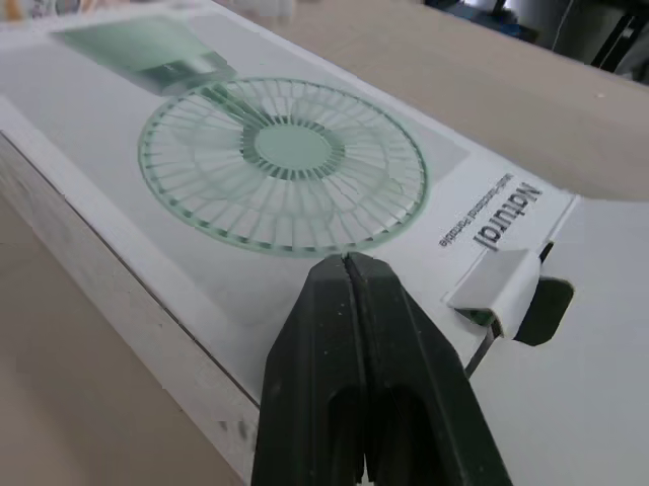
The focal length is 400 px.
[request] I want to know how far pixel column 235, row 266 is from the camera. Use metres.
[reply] Somewhere near 0.110 metres.
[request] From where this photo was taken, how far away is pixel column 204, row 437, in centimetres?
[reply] Looks like 15.5 centimetres.
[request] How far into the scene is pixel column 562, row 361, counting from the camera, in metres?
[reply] That's 0.102 metres.
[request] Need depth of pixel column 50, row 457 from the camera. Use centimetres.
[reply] Its depth is about 14.5 centimetres.
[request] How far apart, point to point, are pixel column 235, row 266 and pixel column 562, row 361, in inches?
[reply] Just about 3.5 inches.
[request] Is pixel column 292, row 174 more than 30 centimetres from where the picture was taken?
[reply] no
